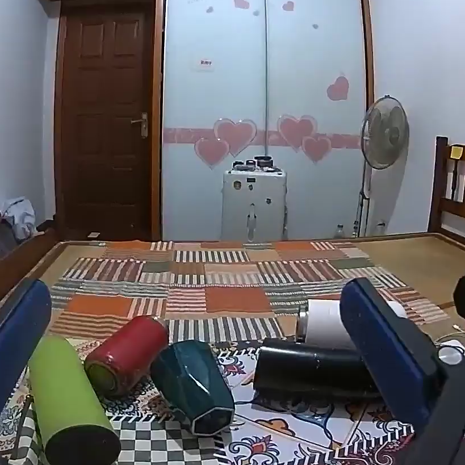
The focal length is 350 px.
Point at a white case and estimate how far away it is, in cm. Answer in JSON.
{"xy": [254, 208], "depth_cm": 195.3}
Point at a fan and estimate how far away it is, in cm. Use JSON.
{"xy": [383, 133], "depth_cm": 178.1}
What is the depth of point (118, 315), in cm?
86.1
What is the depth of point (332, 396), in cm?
29.3
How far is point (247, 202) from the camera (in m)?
1.954
